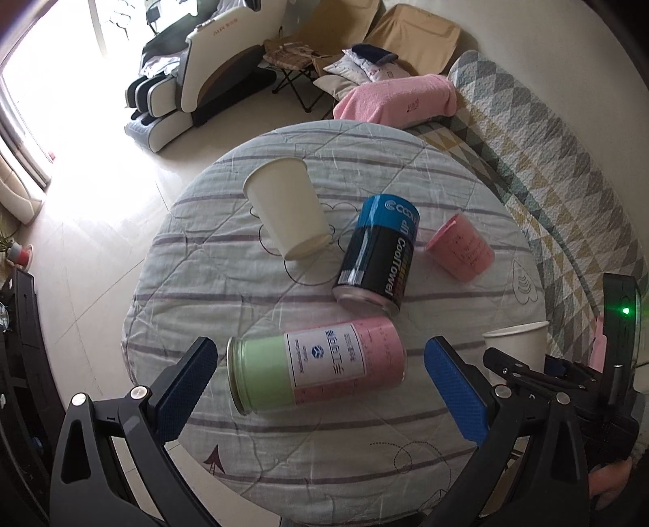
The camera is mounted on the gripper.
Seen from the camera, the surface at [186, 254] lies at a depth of 0.253 m.
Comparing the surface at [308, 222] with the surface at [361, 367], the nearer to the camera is the surface at [361, 367].
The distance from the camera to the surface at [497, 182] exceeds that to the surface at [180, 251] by 0.626 m.
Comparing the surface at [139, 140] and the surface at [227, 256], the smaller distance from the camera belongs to the surface at [227, 256].
